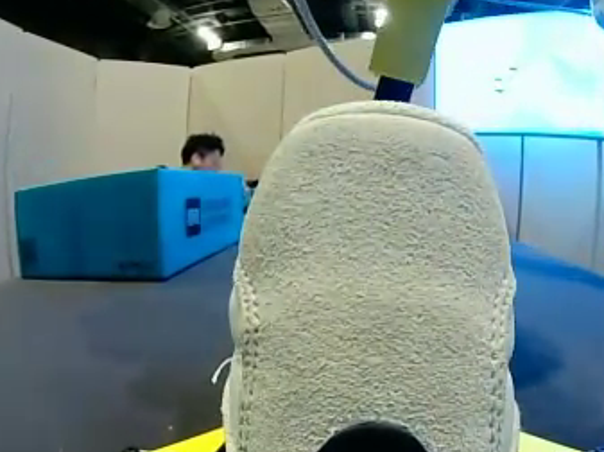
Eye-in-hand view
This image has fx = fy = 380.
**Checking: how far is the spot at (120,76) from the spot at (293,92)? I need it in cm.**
128

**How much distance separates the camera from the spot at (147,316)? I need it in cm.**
33

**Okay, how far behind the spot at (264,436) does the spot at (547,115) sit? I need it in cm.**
133

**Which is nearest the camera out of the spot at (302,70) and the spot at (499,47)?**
spot at (499,47)

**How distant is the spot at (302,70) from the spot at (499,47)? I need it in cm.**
135

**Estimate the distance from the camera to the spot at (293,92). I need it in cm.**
254

